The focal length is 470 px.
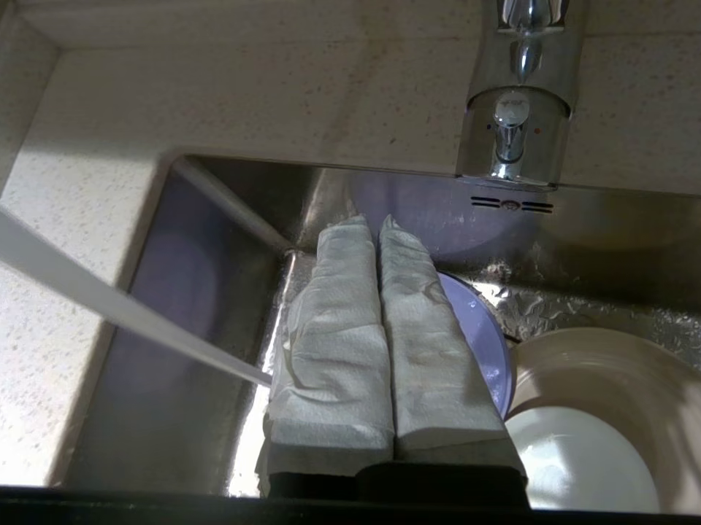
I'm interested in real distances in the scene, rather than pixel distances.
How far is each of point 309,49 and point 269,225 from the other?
0.184 meters

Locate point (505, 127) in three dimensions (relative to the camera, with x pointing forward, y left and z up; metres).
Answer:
(0.207, -0.066, 0.058)

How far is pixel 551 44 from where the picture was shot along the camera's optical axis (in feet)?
0.678

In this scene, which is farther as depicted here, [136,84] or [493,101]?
[136,84]

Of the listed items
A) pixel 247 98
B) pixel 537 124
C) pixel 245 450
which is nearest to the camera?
pixel 537 124

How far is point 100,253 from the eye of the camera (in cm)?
35.0

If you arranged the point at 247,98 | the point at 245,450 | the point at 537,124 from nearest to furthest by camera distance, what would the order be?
the point at 537,124
the point at 247,98
the point at 245,450

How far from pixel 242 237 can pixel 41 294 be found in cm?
17.7

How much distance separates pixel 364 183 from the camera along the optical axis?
330mm

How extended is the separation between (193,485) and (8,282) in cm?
24.4

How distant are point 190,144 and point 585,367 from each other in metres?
0.362

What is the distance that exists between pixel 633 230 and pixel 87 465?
0.398 meters

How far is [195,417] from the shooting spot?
1.404ft

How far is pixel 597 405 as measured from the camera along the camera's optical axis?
39.1 centimetres

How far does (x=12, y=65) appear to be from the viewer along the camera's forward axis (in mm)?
398

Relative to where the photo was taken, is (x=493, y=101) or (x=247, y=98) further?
(x=247, y=98)

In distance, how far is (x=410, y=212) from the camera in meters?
0.355

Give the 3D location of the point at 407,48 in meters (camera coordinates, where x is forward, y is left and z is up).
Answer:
(0.317, -0.038, 0.143)

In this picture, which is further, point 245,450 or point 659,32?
point 245,450

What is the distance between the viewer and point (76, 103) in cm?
40.5

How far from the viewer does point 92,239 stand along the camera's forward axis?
35.6cm

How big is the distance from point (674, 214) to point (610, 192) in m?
0.040

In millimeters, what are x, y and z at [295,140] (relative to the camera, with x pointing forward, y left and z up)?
(327, 39, 85)
